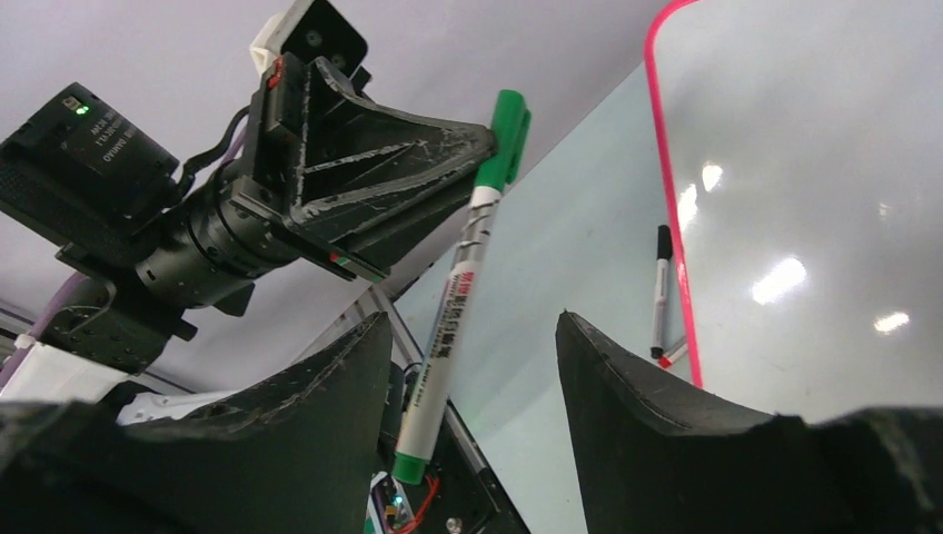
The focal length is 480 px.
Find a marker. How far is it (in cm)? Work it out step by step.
Position in the image: (496, 175)
Edge pixels: (406, 481), (519, 94)
Span in the image = sqrt((519 - 406)^2 + (481 - 94)^2) = 403 px
Physical span: about 14.0 cm
Distance from the camera = focal length * physical span / span in the image = 480 * 14.0 / 403 = 16.7 cm
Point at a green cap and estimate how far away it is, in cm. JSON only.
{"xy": [410, 466], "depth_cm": 14.2}
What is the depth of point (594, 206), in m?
0.557
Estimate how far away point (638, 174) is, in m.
0.547
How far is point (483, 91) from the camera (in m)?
0.657
